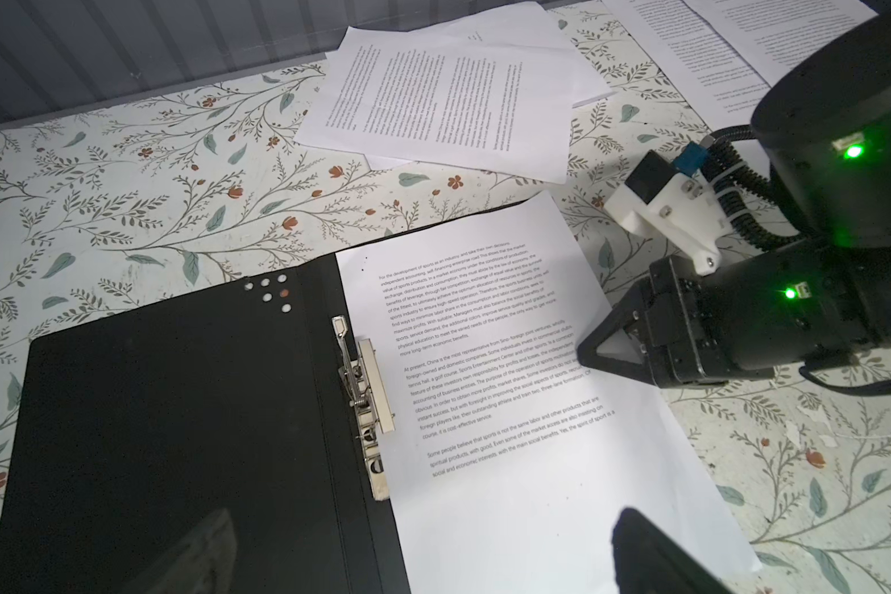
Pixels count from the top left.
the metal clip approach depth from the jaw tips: 7 inches.
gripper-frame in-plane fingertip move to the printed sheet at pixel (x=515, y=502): Right by 3 inches; down by 6 inches.
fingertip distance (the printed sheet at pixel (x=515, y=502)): 8 inches.
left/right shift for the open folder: Left by 7 inches.
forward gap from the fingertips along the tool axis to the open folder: 6 inches.
